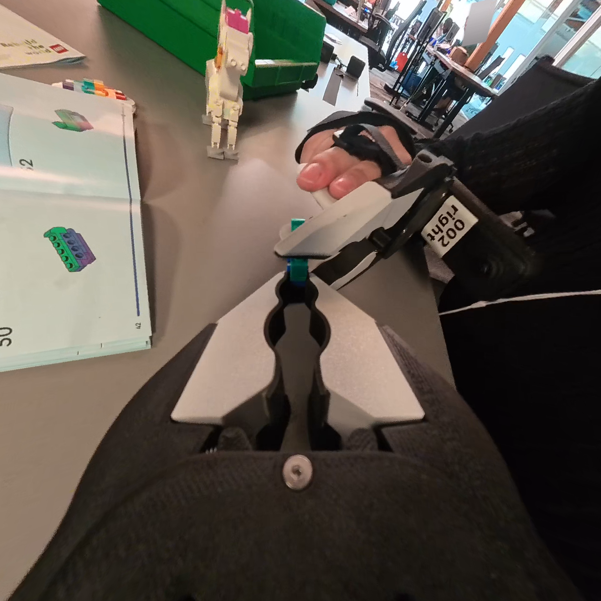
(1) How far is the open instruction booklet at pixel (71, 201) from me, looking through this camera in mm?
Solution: 169
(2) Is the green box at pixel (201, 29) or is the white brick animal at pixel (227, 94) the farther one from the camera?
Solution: green box
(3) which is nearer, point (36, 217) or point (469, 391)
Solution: point (36, 217)
